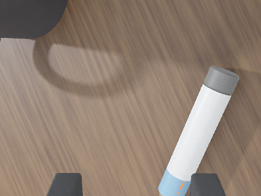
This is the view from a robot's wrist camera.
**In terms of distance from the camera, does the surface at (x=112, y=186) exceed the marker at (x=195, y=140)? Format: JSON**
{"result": true}

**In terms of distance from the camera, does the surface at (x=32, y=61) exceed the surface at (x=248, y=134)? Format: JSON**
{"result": true}

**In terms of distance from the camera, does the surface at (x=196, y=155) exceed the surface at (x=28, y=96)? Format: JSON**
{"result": false}

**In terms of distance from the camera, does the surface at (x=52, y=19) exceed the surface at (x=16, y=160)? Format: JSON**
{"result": false}

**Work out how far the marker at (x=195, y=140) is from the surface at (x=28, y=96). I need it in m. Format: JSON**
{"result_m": 0.150}

